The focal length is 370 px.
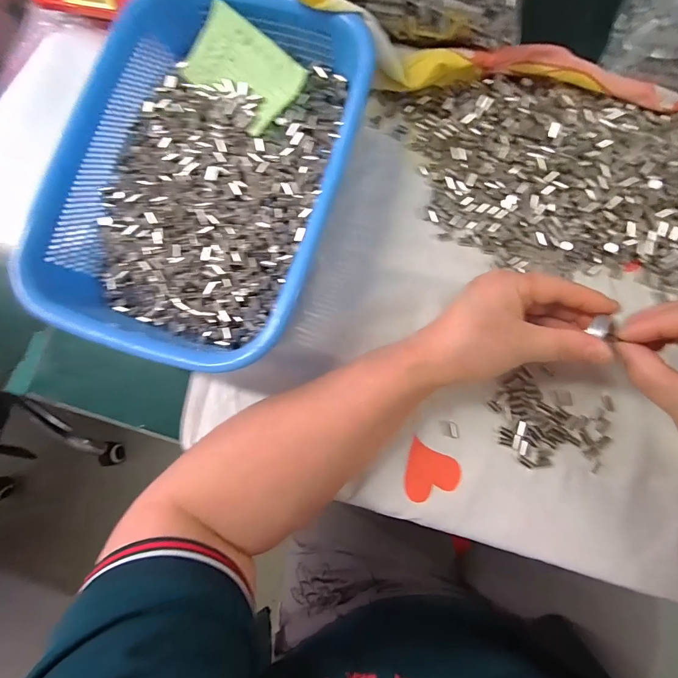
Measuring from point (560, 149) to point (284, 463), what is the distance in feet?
1.033

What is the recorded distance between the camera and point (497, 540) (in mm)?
277

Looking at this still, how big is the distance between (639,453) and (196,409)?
1.127 feet

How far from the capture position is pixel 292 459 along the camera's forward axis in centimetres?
24.0

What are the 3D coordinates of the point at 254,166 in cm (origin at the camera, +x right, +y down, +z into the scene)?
(-6.6, -13.7, 28.8)

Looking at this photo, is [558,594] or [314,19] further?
[558,594]

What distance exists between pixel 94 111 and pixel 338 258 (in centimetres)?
22.0

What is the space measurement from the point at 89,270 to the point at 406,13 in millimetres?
323

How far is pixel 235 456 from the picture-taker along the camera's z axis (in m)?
0.244

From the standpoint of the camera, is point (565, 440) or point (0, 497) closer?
point (565, 440)

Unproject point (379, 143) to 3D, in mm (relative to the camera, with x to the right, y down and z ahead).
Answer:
(37, -176, 320)

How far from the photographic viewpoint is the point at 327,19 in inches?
10.36

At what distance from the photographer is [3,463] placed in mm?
1152

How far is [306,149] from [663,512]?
0.382 m

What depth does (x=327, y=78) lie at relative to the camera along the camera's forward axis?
0.302 metres

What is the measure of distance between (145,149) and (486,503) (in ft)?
1.287

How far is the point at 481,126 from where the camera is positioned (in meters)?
0.297

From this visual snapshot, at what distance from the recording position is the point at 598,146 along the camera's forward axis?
0.267 metres

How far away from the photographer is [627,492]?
26.6 cm

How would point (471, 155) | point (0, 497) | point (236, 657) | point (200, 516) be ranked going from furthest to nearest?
point (0, 497)
point (471, 155)
point (200, 516)
point (236, 657)

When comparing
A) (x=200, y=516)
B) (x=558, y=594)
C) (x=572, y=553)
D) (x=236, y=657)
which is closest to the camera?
(x=236, y=657)

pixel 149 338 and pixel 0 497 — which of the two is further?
pixel 0 497

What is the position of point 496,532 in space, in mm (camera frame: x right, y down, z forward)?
(118, 144, 278)
